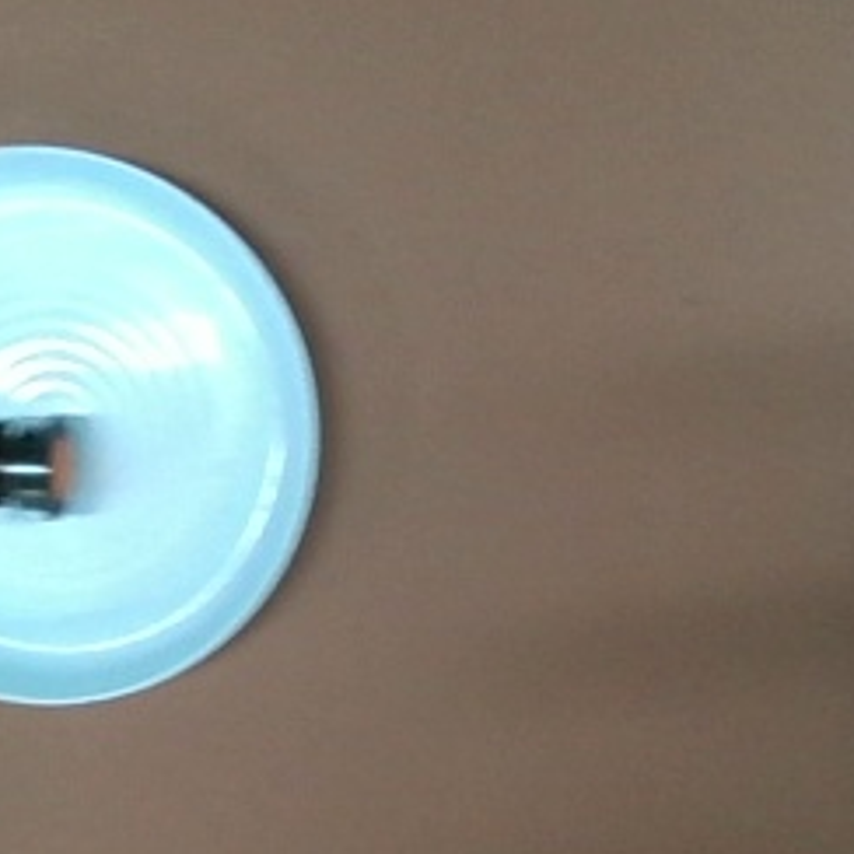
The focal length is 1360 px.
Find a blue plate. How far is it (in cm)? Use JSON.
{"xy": [12, 281], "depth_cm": 45.5}
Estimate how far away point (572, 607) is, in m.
0.474
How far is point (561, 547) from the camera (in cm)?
47.1
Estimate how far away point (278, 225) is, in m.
0.456
